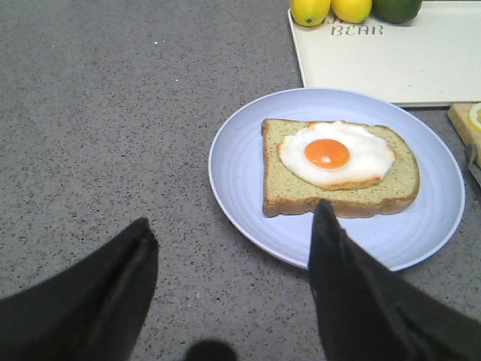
Dragging both straight at the camera, does the green avocado at (x=394, y=11) reach it before the bread at (x=289, y=195)?
1. yes
2. no
2. no
Cropping slivers off the image's upper edge, which object is lost sooner, the bread at (x=289, y=195) or the green avocado at (x=394, y=11)?
1. the green avocado
2. the bread
1. the green avocado
Seen from the camera, does reaching the green avocado at (x=394, y=11) from its left put the hand between the bread at (x=289, y=195) and the green avocado at (x=394, y=11)?
1. no
2. yes
2. yes
For someone behind the camera facing the same way, is the plate at (x=403, y=238) on their right-hand side?
1. yes
2. no
1. yes
Scanning the picture left to right like English text, which would you reach first, the green avocado at (x=394, y=11) or the bread at (x=289, y=195)?
1. the green avocado
2. the bread
2. the bread
